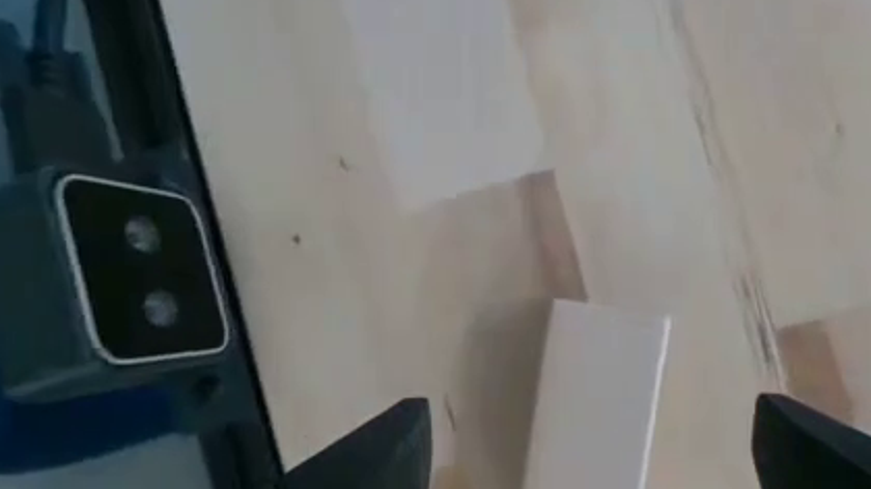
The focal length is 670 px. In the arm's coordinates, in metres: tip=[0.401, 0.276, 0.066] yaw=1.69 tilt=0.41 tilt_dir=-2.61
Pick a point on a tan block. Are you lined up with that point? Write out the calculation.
Tan block: pixel (596, 429)
Going straight down, the gripper lands at: (616, 390)
Error right in the image ≈ -0.005 m
Error up in the image ≈ -0.009 m
Image right, in the arm's axes = (cos(yaw), sin(yaw)) = (cos(1.69), sin(1.69)) = (-0.119, 0.993)
Image up, in the arm's axes = (-sin(yaw), cos(yaw)) = (-0.993, -0.119)
Move = error right × image right + error up × image up = -0.005 × (-0.119, 0.993) + (-0.009) × (-0.993, -0.119) = (0.010, -0.004) m
Goal = tip + move = (0.401, 0.276) + (0.010, -0.004) = (0.411, 0.272) m
Distance to move = √(0.010² + (-0.004)²) = 0.011 m
Lined up (within 0.02 m)? 0.011 < 0.02, so yes
